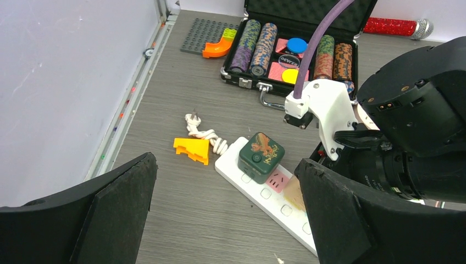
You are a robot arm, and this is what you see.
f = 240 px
How far to the left or right of where the gripper is pointing is the dark green cube at pixel (262, 153), in millimeters? Tell me briefly.
About 50 mm right, I think.

After a 300 mm push forward along its pointing axis, is the end effector still shy of the dark green cube at pixel (262, 153)? (yes/no)
No.

